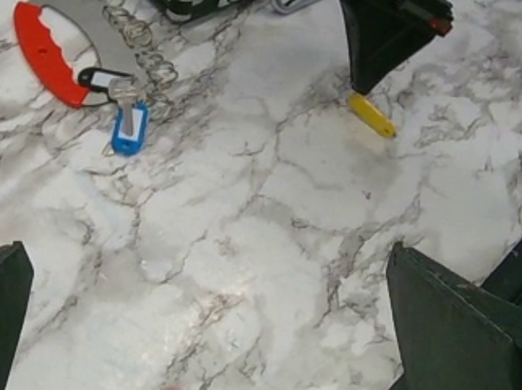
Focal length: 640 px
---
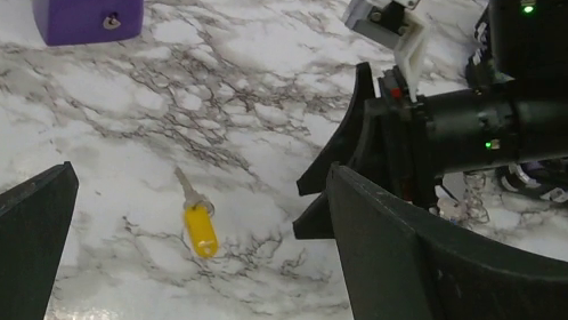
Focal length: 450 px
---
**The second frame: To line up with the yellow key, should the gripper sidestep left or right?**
left

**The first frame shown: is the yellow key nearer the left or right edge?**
right

